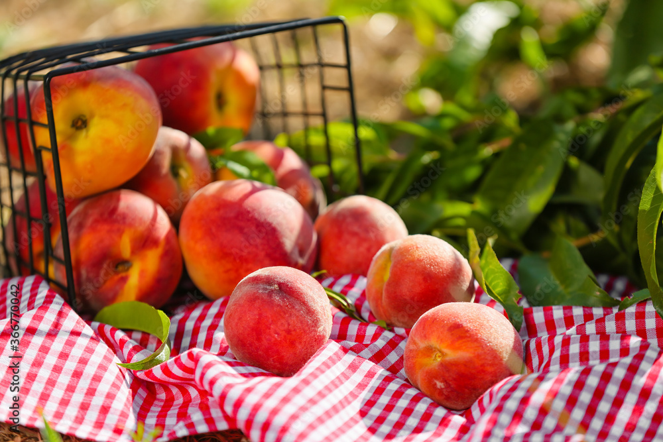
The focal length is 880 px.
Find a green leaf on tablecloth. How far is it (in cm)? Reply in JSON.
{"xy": [561, 278], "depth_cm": 49.4}
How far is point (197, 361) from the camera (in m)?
0.40
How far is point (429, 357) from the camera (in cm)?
40.4
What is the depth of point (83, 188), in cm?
48.4
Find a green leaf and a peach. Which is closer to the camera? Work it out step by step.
Green leaf: at (525, 176), depth ≈ 57.3 cm
Peach: at (242, 234), depth ≈ 48.0 cm
Comparison: 48.0 < 57.3
Closer: peach
